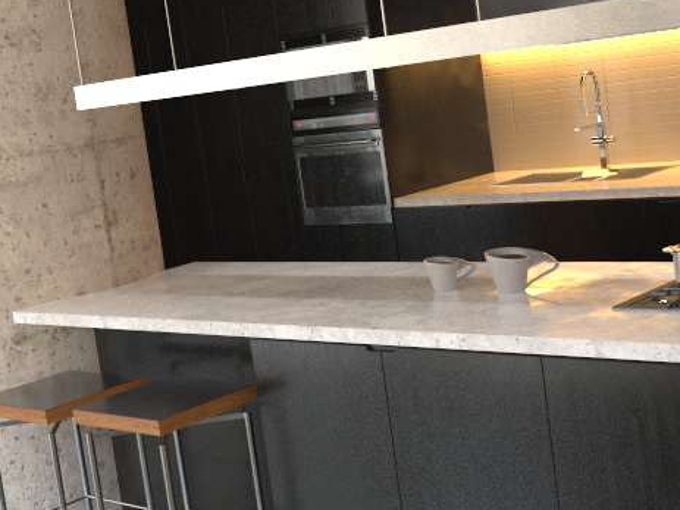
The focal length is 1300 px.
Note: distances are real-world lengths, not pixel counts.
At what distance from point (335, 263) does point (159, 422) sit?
4.35ft

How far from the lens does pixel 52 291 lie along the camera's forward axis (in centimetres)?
522

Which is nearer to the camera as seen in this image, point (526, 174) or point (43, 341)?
point (43, 341)

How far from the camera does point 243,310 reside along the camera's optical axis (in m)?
4.44

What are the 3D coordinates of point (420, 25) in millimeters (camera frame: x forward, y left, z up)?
(7498, -456, 1310)

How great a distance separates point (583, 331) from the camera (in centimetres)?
349

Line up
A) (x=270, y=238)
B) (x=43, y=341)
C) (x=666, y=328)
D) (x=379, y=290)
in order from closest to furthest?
1. (x=666, y=328)
2. (x=379, y=290)
3. (x=43, y=341)
4. (x=270, y=238)

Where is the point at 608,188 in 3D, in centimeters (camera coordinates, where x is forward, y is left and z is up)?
(645, -129, 32)

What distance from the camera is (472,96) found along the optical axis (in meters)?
7.87

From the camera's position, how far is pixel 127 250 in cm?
541

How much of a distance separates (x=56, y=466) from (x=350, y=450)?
3.73 feet

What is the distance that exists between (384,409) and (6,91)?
219cm

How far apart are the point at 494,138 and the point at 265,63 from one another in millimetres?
3939

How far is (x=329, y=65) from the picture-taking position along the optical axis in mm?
4051

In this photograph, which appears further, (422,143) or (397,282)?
(422,143)

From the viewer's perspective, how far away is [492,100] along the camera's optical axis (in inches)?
313

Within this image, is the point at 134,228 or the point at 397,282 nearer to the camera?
the point at 397,282

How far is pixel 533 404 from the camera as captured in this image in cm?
354

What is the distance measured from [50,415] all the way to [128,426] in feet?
1.27

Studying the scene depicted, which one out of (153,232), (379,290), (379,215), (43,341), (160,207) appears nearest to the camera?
(379,290)

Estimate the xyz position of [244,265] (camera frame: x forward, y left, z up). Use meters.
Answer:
(5.51, 0.41, -0.04)

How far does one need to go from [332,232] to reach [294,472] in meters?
3.52

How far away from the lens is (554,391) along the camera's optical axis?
3489 millimetres
